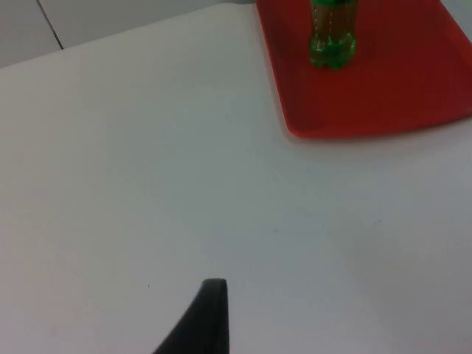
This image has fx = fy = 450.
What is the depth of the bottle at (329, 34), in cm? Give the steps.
Real span: about 5.4 cm
Opposite edges: (312, 34), (354, 34)
Span in pixels = 354 - 312 = 42 px
Depth = focal length * real span / span in pixels = 450 * 5.4 / 42 = 57.9 cm
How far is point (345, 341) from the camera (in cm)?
39.3
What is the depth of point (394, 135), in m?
0.53
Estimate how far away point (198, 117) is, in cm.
58.8
